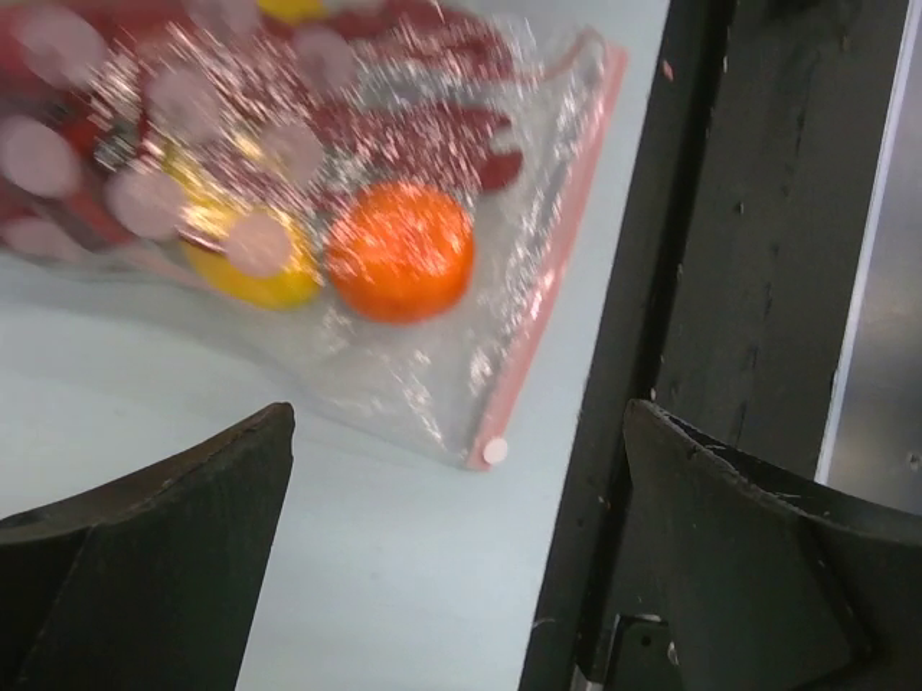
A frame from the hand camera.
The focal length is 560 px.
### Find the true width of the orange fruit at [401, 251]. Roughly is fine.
3 in

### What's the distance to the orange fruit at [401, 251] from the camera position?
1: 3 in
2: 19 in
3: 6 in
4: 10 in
4: 10 in

